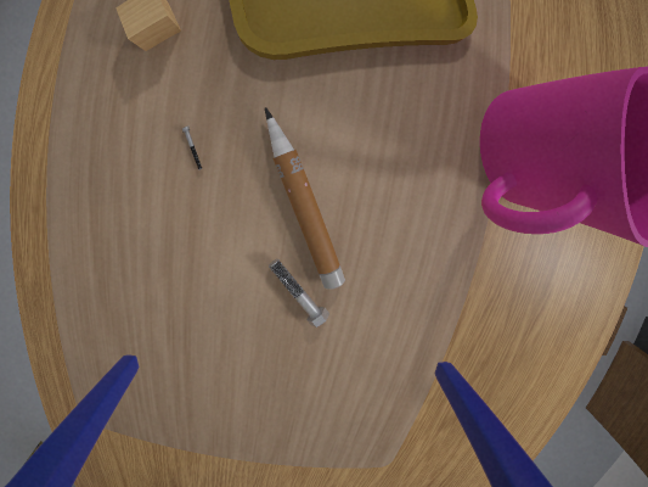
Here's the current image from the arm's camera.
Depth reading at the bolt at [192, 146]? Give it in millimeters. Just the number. 170
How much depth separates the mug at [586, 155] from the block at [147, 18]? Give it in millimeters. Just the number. 22
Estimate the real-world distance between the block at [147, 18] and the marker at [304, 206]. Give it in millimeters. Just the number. 139
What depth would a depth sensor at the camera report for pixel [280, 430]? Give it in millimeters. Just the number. 235
